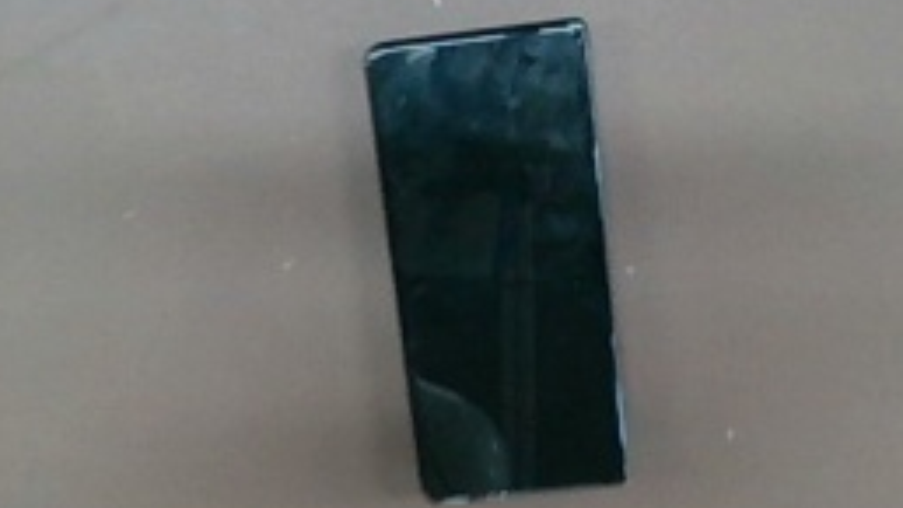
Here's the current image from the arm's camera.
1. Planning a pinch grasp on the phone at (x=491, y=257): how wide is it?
7.2 centimetres
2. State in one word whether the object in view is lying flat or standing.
Flat
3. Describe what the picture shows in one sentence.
A dark, glossy rectangular object that looks like a phone lies on a plain brownish-grey surface.
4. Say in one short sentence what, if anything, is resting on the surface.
A black phone-like object is resting on the brownish-grey surface.
